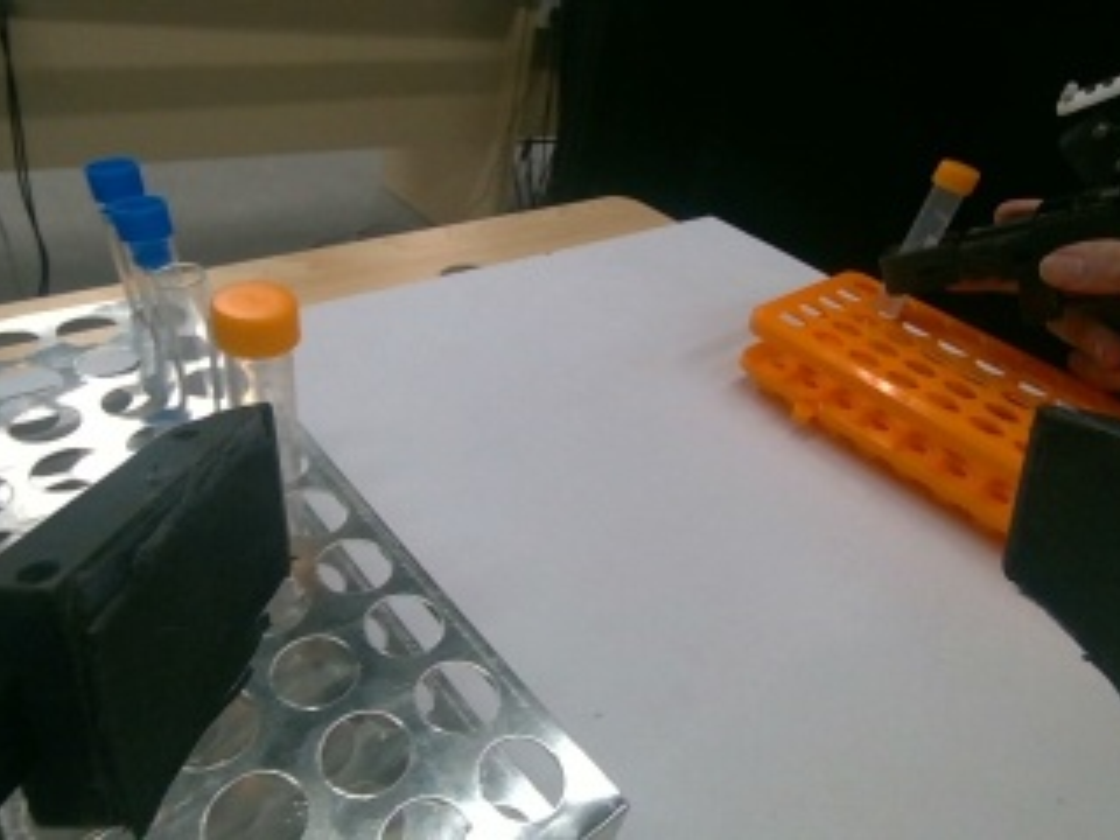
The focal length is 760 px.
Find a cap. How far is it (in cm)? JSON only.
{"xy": [253, 306], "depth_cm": 18.5}
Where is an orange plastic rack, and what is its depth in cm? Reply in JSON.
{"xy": [915, 386], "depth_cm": 38.9}
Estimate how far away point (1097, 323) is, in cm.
36.9
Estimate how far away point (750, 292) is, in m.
0.559
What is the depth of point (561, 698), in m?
0.261
